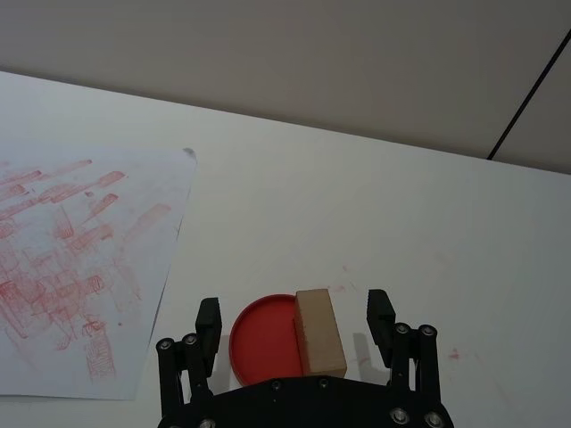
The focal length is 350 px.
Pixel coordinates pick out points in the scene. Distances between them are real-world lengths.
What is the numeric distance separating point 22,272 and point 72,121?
161 mm

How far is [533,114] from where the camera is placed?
298mm

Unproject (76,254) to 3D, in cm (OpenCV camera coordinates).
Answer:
(-14.4, 2.8, 24.0)

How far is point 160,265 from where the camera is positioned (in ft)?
0.791

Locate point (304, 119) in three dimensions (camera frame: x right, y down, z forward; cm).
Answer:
(2.0, -9.4, 35.1)

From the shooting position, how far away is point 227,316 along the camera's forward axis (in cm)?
22.0

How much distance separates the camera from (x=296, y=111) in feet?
1.135

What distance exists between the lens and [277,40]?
301mm

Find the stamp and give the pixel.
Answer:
(320,332)

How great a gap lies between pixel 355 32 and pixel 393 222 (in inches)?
6.16

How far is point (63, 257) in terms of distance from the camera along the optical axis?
0.783ft

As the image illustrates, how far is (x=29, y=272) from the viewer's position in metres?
0.229

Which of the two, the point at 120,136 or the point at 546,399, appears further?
the point at 120,136

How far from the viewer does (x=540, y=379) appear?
0.670ft

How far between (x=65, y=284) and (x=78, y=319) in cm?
2.8

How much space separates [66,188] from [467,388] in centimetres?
31.3

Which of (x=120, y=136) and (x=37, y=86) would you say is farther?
(x=37, y=86)

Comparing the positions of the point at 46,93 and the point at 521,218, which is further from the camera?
the point at 46,93
